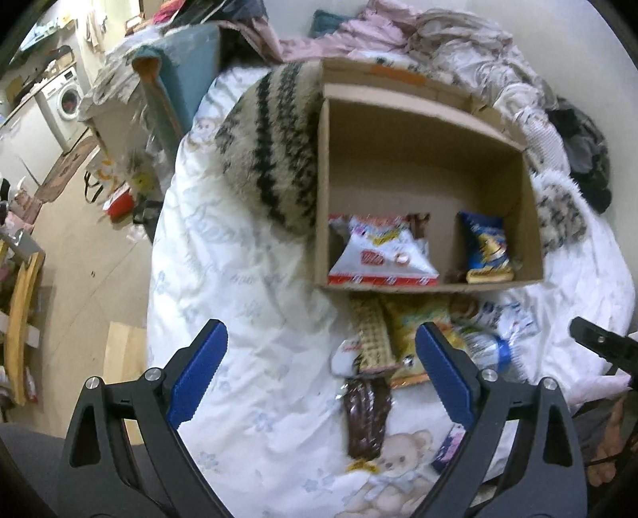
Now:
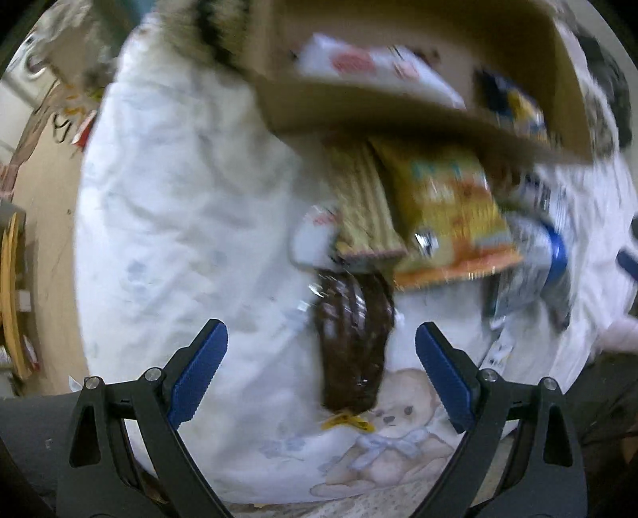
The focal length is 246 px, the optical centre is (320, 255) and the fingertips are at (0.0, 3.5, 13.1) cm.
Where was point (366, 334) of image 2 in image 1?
[374, 412]
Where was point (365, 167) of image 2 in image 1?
[376, 317]
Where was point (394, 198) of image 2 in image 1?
[393, 334]
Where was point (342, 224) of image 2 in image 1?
[361, 352]
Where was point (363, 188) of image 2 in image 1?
[375, 332]
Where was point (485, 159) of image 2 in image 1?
[453, 305]
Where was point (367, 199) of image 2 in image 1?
[376, 338]
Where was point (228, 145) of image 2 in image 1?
[286, 292]
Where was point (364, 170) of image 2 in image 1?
[376, 318]
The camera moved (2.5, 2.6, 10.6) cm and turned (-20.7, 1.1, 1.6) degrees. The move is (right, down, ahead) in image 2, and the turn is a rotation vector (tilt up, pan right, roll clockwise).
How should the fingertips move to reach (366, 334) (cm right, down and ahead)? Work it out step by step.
In image 1: (374, 412)
Lens distortion: too large to triangulate
Depth by eye ≈ 13.8 cm
Right of the camera ≈ 2.7 cm
Down from the camera ≈ 4.6 cm
Offset = (right, down, depth) − fingertips = (2.7, 4.6, 13.8) − (0.0, 3.5, 13.1) = (2.7, 1.1, 0.7) cm
Is that point where the fingertips would close? maybe
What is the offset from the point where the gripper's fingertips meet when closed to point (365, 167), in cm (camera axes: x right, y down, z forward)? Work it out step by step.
In image 1: (376, 317)
Lens distortion: too large to triangulate
Depth by eye ≈ 14.6 cm
Right of the camera ≈ 2.8 cm
Down from the camera ≈ -5.5 cm
Offset = (right, down, depth) − fingertips = (2.8, -5.5, 14.6) − (0.0, 3.5, 13.1) = (2.8, -9.0, 1.5) cm
Is that point where the fingertips would close? no
